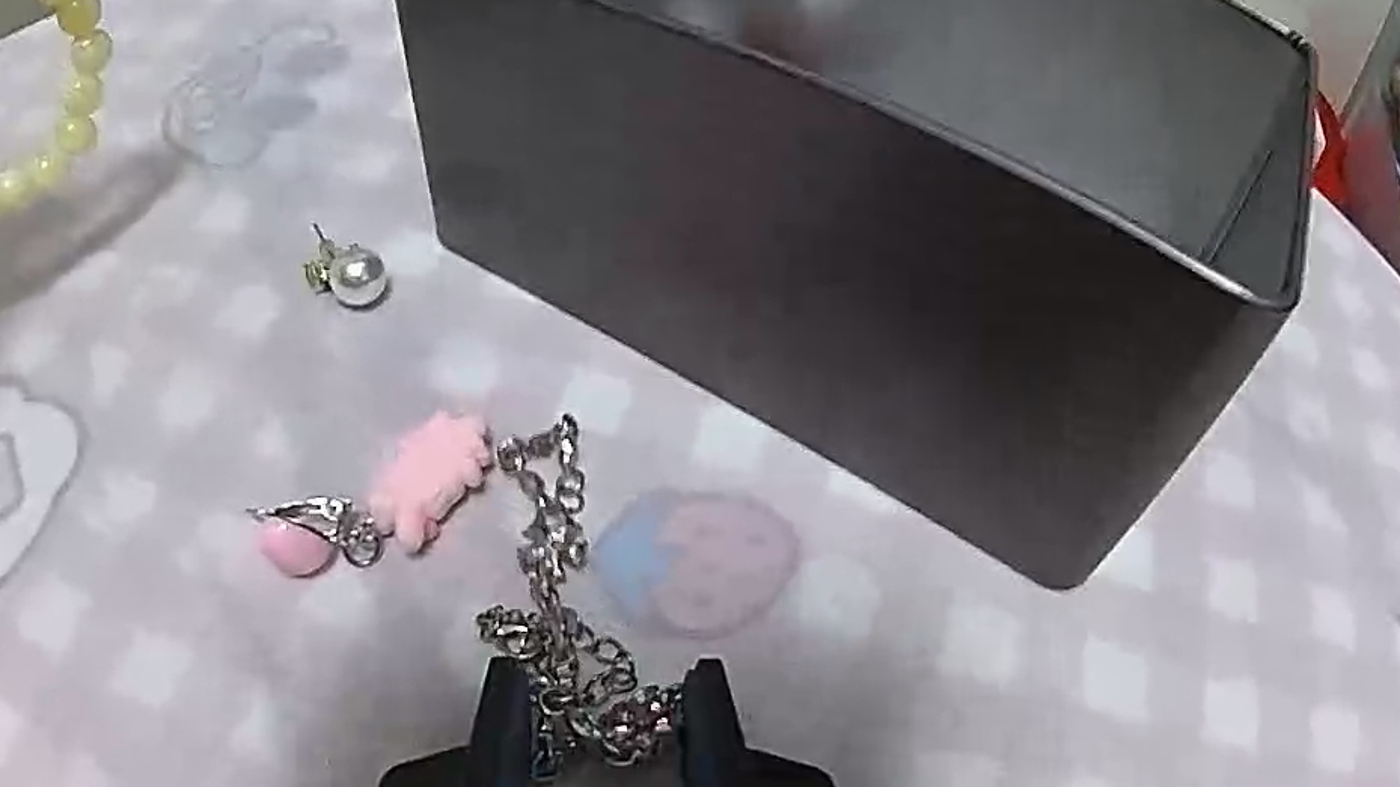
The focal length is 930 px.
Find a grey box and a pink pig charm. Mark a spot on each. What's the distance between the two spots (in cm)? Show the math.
Grey box: at (882, 153), depth ≈ 10.4 cm
Pink pig charm: at (446, 459), depth ≈ 15.0 cm
Difference in the image plane ≈ 6.9 cm
Depth difference = 15.0 − 10.4 = 4.6 cm
Straight-line distance = √(difference in the image plane² + depth difference²) = √(6.9² + 4.6²) = 8.3 cm
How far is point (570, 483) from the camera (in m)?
0.152
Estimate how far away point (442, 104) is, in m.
0.151
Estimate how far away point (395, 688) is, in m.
0.132
